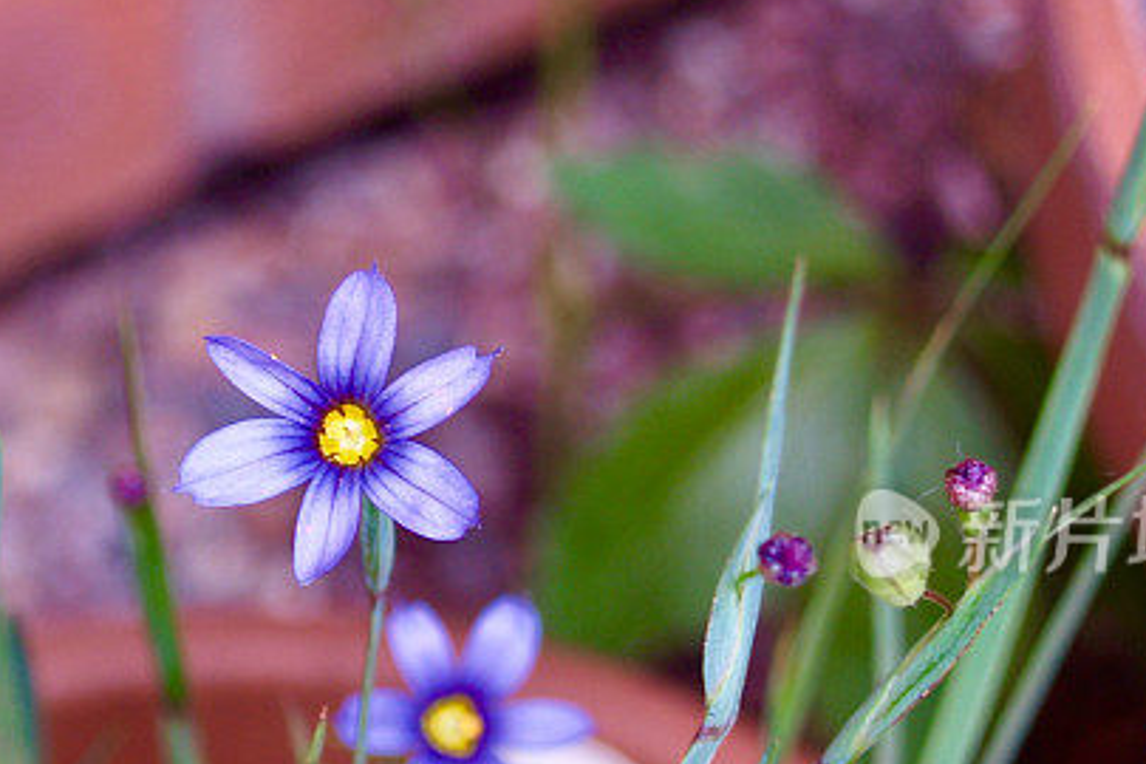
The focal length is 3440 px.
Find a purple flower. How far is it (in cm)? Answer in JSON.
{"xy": [343, 431], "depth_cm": 20.7}
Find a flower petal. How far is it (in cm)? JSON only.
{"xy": [247, 462], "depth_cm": 20.1}
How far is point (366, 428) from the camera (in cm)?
20.6
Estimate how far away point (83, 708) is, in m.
0.326
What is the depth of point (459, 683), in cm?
24.0
